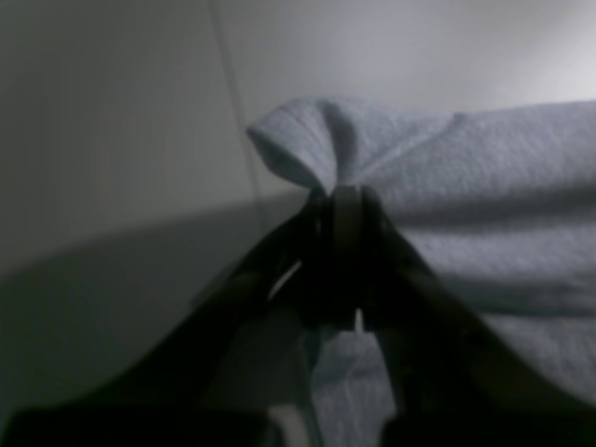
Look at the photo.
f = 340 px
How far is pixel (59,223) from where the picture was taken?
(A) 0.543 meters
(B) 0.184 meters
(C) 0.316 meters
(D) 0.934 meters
(B)
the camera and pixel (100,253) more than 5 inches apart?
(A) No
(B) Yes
(B)
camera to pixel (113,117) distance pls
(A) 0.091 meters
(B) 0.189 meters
(B)
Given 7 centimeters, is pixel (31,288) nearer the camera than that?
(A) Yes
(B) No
(B)
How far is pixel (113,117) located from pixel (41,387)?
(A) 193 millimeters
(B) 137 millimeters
(B)
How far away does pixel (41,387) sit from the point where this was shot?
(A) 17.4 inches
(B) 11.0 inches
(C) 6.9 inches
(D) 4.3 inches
(C)
